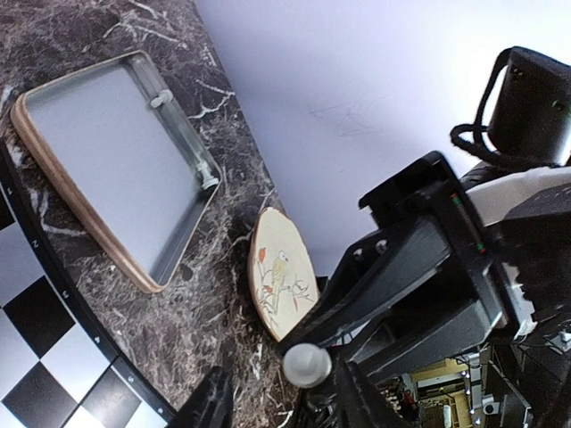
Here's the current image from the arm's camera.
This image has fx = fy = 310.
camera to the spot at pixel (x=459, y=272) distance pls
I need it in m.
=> 0.112 metres
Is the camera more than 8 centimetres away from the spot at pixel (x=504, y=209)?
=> yes
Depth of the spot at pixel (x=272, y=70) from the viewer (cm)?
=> 51.2 centimetres
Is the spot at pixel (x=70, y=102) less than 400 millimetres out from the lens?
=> yes
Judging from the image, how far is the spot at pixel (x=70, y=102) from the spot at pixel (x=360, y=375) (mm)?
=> 243 millimetres
